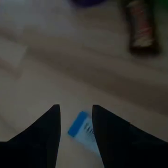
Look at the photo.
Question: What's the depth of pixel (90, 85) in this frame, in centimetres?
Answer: 21.1 cm.

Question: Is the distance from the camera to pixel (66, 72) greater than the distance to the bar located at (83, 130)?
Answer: Yes.

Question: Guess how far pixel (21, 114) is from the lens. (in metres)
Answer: 0.238 m.

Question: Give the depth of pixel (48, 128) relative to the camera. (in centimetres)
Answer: 6.7 cm.

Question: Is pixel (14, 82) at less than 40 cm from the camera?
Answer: Yes.

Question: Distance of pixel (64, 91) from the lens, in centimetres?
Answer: 22.3 cm.

